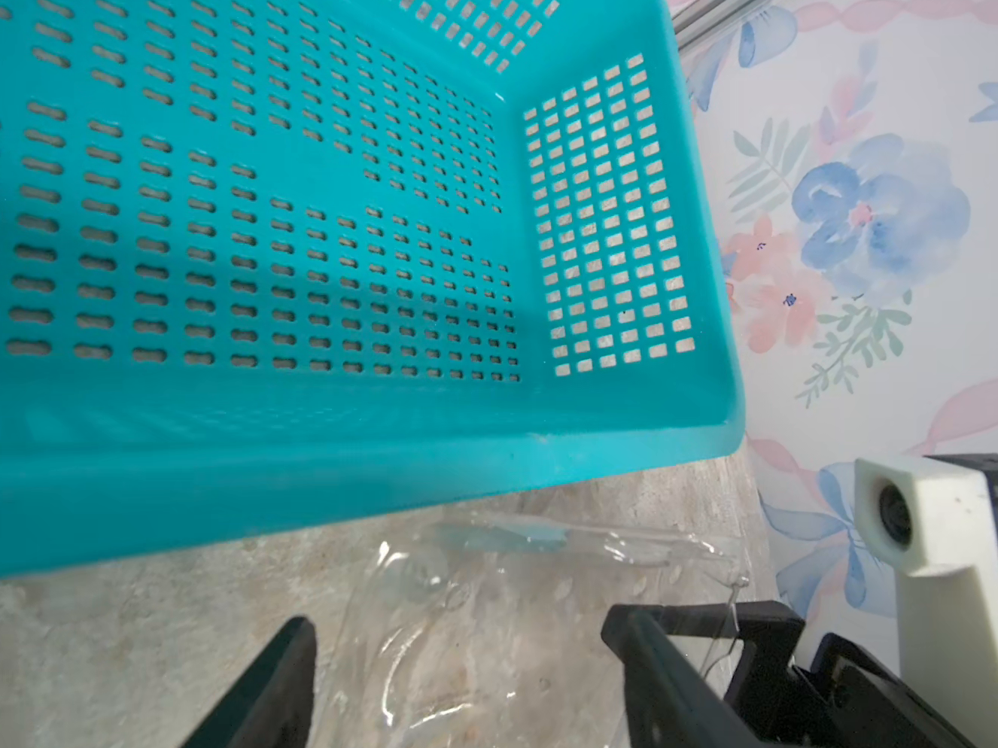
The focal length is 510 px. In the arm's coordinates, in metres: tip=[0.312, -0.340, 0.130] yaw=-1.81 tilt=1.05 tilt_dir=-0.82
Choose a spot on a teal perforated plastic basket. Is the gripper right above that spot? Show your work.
Teal perforated plastic basket: at (239, 237)
Spot straight below the gripper: (241, 594)
Error right in the image ≈ -0.021 m
Error up in the image ≈ 0.121 m
Image right, in the arm's axes = (cos(yaw), sin(yaw)) = (cos(-1.81), sin(-1.81)) = (-0.237, -0.972)
Image up, in the arm's axes = (-sin(yaw), cos(yaw)) = (0.972, -0.237)
Move = error right * image right + error up * image up = -0.021 * (-0.237, -0.972) + 0.121 * (0.972, -0.237) = (0.123, -0.008) m
New position = tip + move = (0.312, -0.340) + (0.123, -0.008) = (0.435, -0.348) m
Length of the move = sqrt(0.123^2 + (-0.008)^2) = 0.123 m
Lined up (within 0.02 m)? 0.123 >= 0.02, so no
